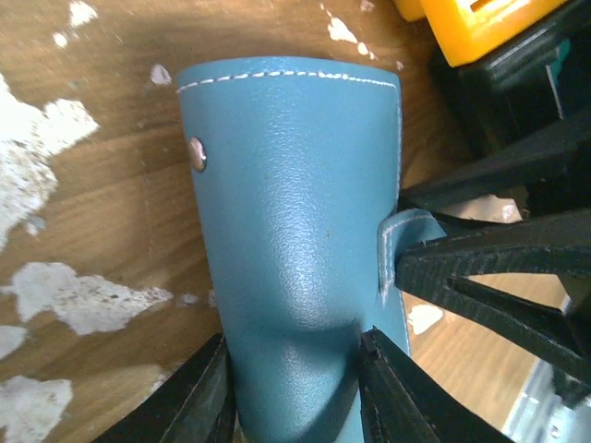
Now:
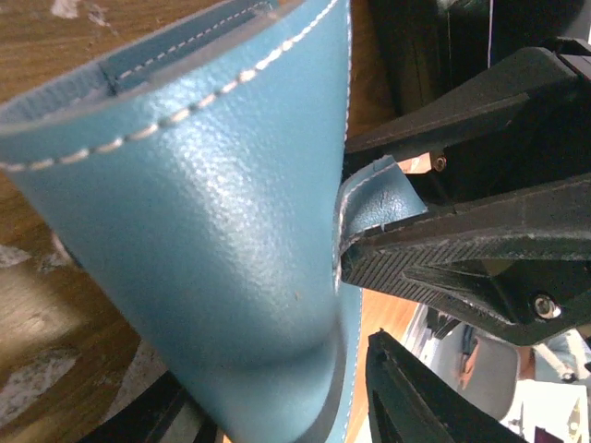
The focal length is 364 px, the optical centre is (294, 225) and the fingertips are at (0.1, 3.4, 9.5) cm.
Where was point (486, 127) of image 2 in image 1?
[539, 172]
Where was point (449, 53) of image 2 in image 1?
[513, 119]
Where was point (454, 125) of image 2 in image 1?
[504, 171]
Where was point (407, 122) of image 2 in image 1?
[463, 171]
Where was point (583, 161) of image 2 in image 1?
out of view
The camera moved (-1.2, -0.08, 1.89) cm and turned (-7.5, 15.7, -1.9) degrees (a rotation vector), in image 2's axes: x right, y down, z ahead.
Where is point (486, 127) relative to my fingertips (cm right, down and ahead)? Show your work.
Match in image 1: (539, 172)
Lens distortion: small
With the camera's turn undone = (539, 172) rotated by (7.5, -15.7, 1.9) degrees = (420, 138)
Shift in x = 420 - 486 = -66 px
Pixels from centre = 420 - 294 = 126 px
Depth = (focal length * move right - pixels from centre * move ahead) / shift = (364 * (-1.2) - 126 * 1.89) / (-66) = (-436.8 - 238.14) / (-66) = -674.94 / (-66) = 10.2 cm
Right of the camera = (x - centre x) * depth / focal length = (486 - 294) * 10.2 / 364 = 5.4 cm
Down from the camera = (y - centre y) * depth / focal length = (127 - 225) * 10.2 / 364 = -2.7 cm
Offset = (right, down, depth) - fingertips = (5.4, -2.7, 10.2) - (0.1, 3.4, 9.5) = (5.3, -6.1, 0.7) cm
Would closing now pinch that exact spot? no
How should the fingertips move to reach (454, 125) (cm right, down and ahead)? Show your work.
Match in image 1: (504, 171)
Lens distortion: small
With the camera's turn undone = (504, 171) rotated by (7.5, -15.7, 1.9) degrees = (392, 134)
Shift in x = 392 - 454 = -62 px
Pixels from centre = 392 - 294 = 98 px
Depth = (focal length * move right - pixels from centre * move ahead) / shift = (364 * (-1.2) - 98 * 1.89) / (-62) = (-436.8 - 185.22) / (-62) = -622.02 / (-62) = 10.0 cm
Right of the camera = (x - centre x) * depth / focal length = (454 - 294) * 10.0 / 364 = 4.4 cm
Down from the camera = (y - centre y) * depth / focal length = (125 - 225) * 10.0 / 364 = -2.7 cm
Offset = (right, down, depth) - fingertips = (4.4, -2.7, 10.0) - (0.1, 3.4, 9.5) = (4.3, -6.1, 0.5) cm
Would closing now pinch that exact spot? no
